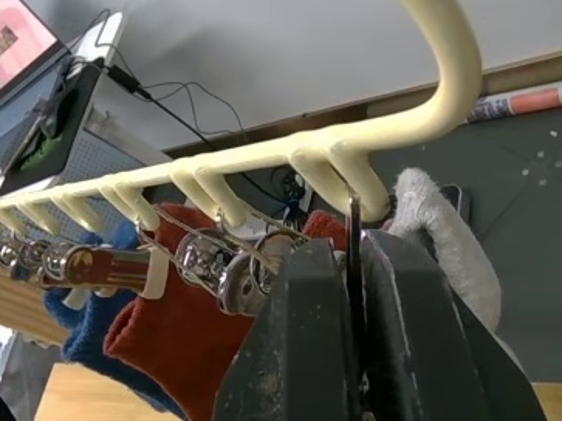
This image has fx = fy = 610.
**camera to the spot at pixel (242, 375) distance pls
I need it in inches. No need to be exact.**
3 inches

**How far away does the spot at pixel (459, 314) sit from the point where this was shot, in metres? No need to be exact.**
0.07 metres

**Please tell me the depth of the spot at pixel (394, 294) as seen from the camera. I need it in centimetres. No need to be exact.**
7 centimetres

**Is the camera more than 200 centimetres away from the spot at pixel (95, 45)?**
no

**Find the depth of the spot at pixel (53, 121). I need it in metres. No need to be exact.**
1.10 metres

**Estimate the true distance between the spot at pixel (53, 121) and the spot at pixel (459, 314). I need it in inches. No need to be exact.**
45 inches

